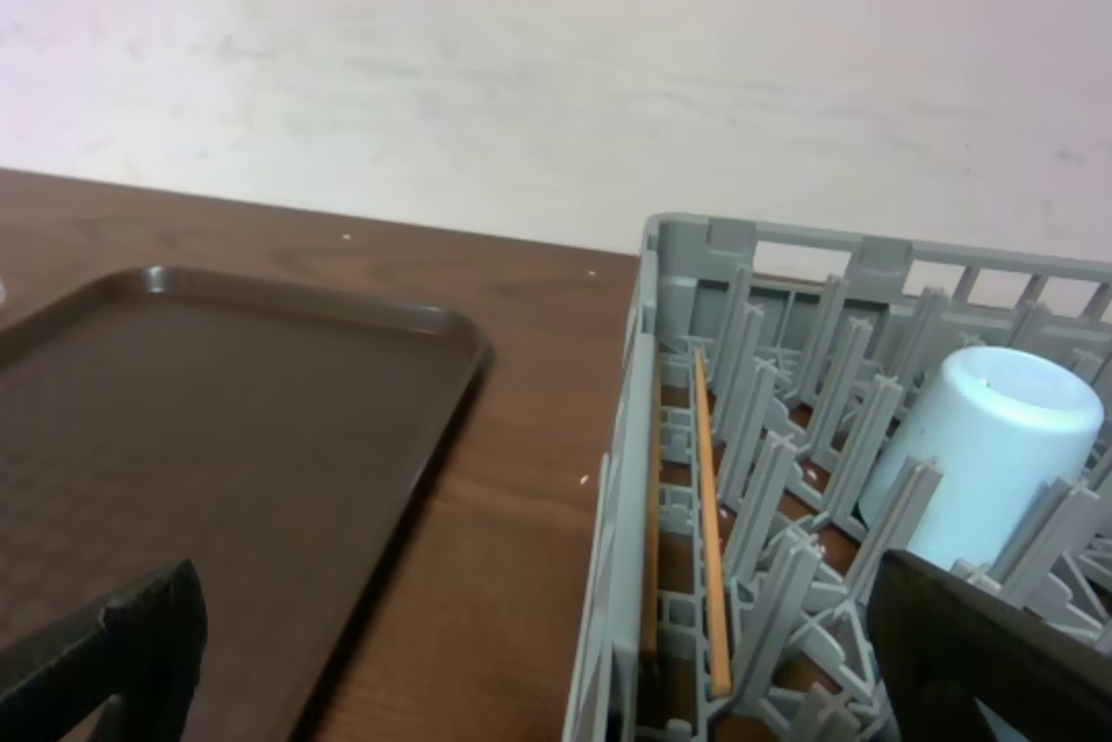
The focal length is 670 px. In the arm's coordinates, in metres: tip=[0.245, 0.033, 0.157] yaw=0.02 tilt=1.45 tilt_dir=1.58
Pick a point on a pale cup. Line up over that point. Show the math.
Pale cup: pixel (993, 454)
Where the gripper would land: below the image
Gap right in the image ≈ 0.180 m
Gap up in the image ≈ 0.137 m
Image right, in the arm's axes = (cos(yaw), sin(yaw)) = (cos(0.02), sin(0.02)) = (1.000, 0.020)
Image up, in the arm's axes = (-sin(yaw), cos(yaw)) = (-0.020, 1.000)
Move = gap right × image right + gap up × image up = 0.180 × (1.000, 0.020) + 0.137 × (-0.020, 1.000) = (0.177, 0.141) m
Goal = tip + move = (0.245, 0.033) + (0.177, 0.141) = (0.422, 0.174) m
Distance to move = √(0.177² + 0.141²) = 0.226 m
Lined up already (within 0.02 m)? 0.226 ≥ 0.02, so no
